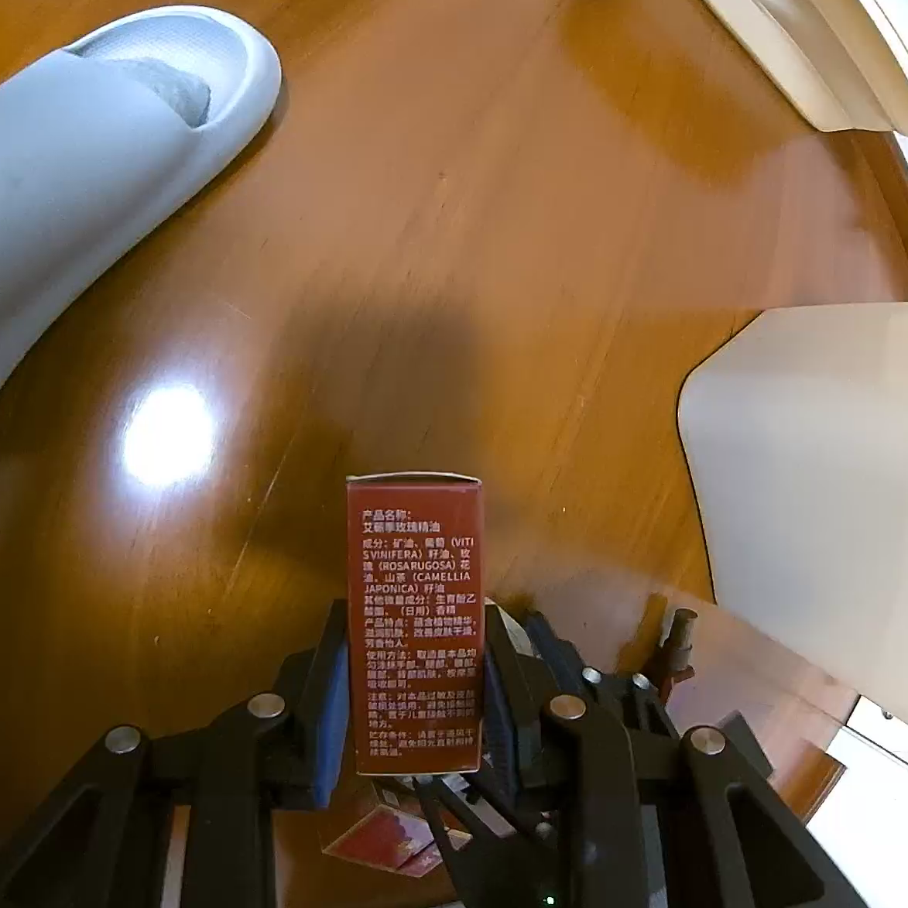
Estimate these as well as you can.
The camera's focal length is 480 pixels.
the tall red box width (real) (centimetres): 2.8
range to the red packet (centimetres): 26.3
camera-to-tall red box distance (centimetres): 9.8
